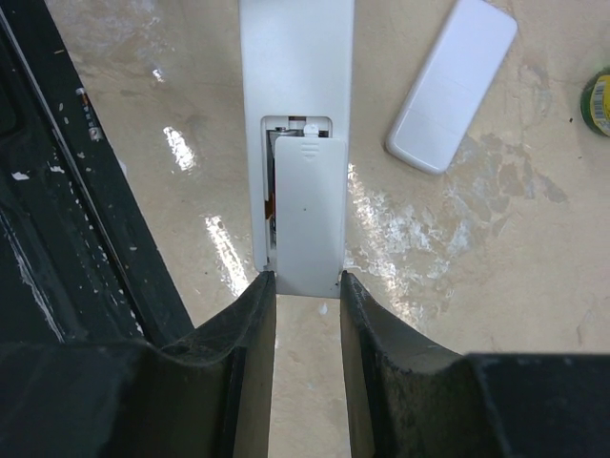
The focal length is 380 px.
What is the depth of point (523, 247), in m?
0.323
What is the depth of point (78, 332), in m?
0.309
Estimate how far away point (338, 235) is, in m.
0.138
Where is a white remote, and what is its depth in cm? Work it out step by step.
Location: (450, 88)
Endpoints: (422, 69), (481, 100)
Size in the image = sqrt((481 - 422)^2 + (100 - 69)^2) = 67 px
Physical size: about 5.2 cm
Depth = focal length * physical size / size in the image = 380 * 5.2 / 67 = 29.5 cm
